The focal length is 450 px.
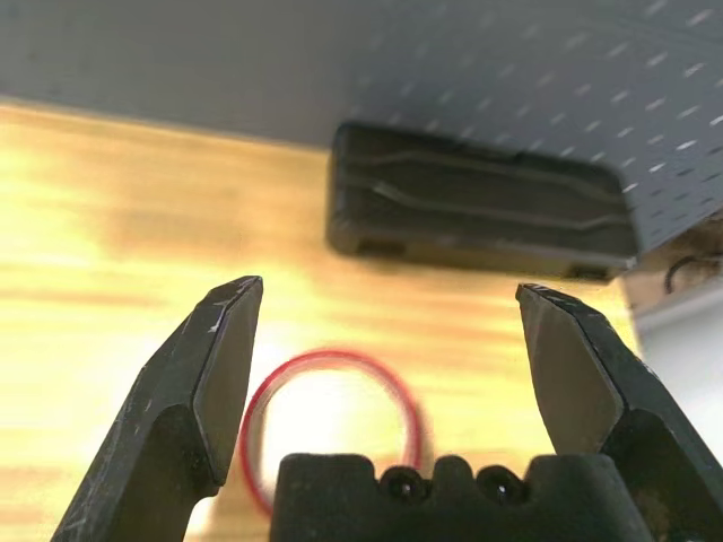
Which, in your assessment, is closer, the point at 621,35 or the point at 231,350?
the point at 231,350

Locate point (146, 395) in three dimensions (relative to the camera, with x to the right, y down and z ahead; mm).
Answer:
(-35, 21, 76)

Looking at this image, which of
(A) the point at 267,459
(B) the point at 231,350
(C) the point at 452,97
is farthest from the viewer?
(C) the point at 452,97

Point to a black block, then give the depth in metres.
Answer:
(480, 208), 0.253 metres

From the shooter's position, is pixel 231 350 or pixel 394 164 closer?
pixel 231 350

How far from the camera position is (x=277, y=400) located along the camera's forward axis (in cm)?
21.2

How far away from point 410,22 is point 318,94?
0.213ft

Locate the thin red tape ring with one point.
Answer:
(328,425)

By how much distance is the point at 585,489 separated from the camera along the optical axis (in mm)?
62

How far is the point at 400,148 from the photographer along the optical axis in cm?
25.9

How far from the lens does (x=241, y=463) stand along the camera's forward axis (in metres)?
0.197

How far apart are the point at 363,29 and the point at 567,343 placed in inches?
7.40

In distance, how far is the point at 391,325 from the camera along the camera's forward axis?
0.240 m

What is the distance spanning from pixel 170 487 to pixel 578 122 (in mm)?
294

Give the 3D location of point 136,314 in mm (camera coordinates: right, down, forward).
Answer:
(-105, 20, 216)

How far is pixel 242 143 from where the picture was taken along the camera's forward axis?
0.904 feet

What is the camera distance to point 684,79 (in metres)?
0.250

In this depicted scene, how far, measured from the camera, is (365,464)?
6.3 cm

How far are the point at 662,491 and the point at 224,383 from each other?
0.081 metres
